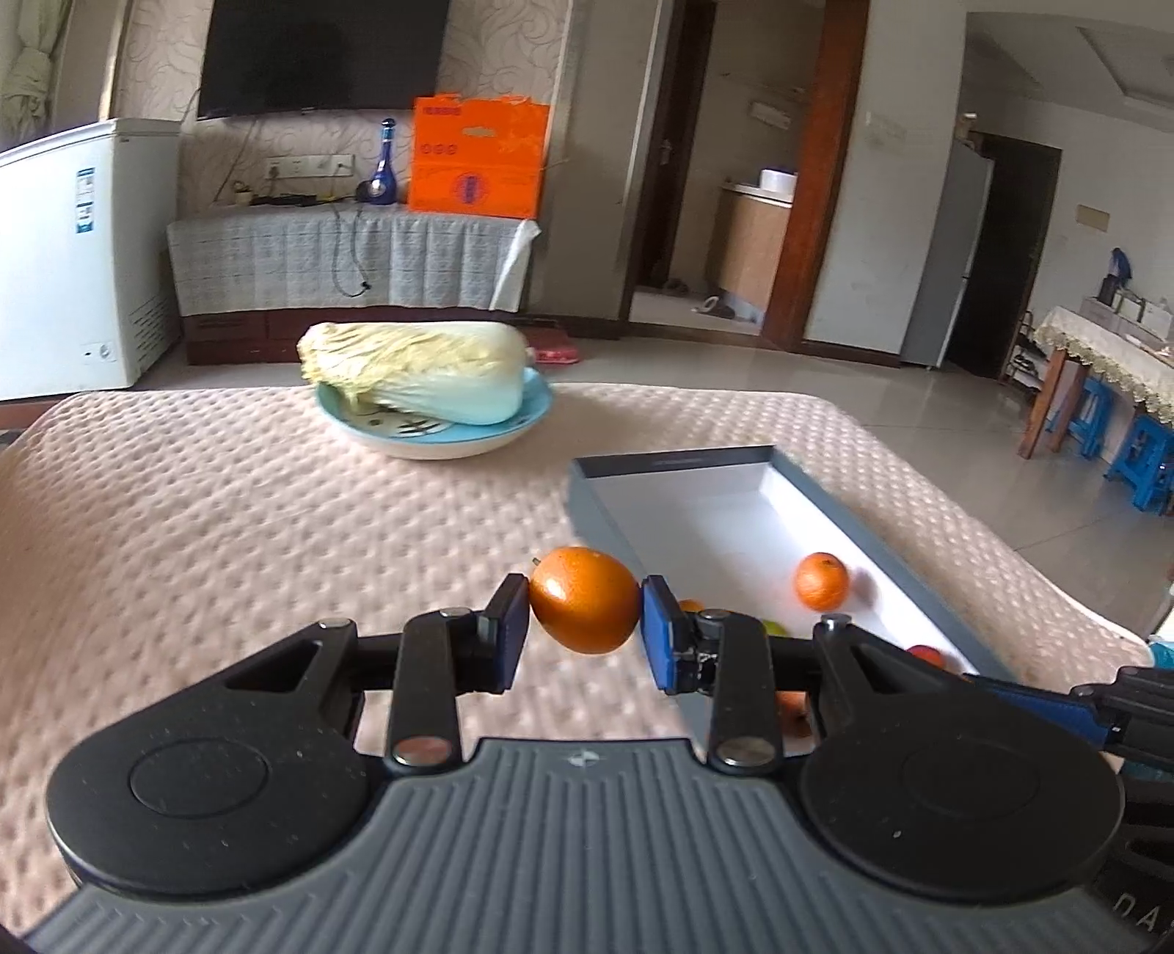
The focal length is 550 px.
The cabbage at (458, 372) measures 7.2 cm across.
